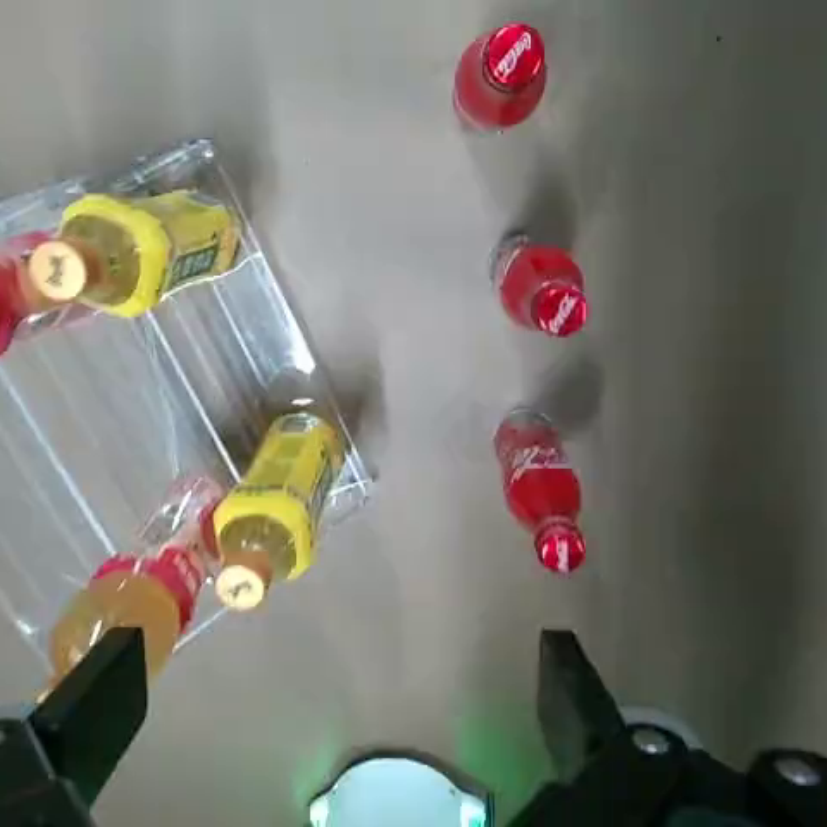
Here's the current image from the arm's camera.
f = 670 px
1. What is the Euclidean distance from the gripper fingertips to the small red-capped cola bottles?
Roughly 31.8 cm.
